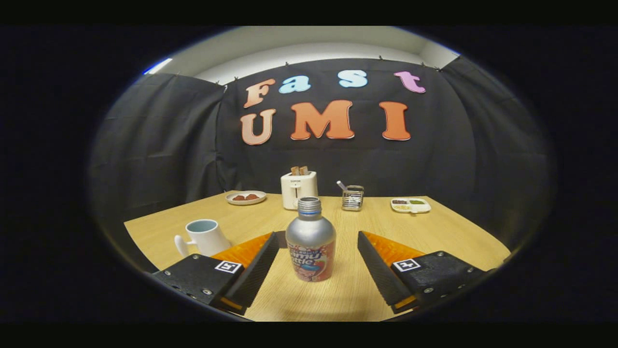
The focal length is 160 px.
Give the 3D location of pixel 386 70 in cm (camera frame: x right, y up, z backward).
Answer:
(44.5, 77.3, -66.4)

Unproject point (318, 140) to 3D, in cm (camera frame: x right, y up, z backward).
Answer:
(2.6, 25.6, -86.9)

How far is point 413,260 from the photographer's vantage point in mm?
72

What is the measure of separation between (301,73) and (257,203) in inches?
36.88

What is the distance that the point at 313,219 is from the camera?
0.198 meters

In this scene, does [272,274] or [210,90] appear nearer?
[272,274]

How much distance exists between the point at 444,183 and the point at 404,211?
1.693ft

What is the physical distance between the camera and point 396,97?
69.7 cm

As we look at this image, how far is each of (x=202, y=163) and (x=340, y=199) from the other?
924 millimetres

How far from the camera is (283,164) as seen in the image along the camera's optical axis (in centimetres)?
95.4

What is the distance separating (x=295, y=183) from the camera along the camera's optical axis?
585mm

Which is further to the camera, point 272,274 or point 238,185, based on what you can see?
point 238,185

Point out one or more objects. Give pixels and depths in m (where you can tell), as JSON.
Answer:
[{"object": "divided dish", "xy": [410, 205], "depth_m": 0.532}, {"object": "plate", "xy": [245, 197]}, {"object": "bottle", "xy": [311, 240], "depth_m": 0.187}, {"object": "toaster", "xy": [299, 189], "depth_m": 0.589}, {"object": "wire holder", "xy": [353, 197]}, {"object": "cup", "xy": [206, 236], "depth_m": 0.225}]

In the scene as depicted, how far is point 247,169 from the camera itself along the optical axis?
1.034 metres

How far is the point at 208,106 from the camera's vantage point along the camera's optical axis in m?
0.842

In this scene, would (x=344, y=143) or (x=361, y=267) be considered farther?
(x=344, y=143)

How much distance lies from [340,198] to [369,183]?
22.2cm

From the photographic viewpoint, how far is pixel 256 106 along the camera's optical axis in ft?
3.032
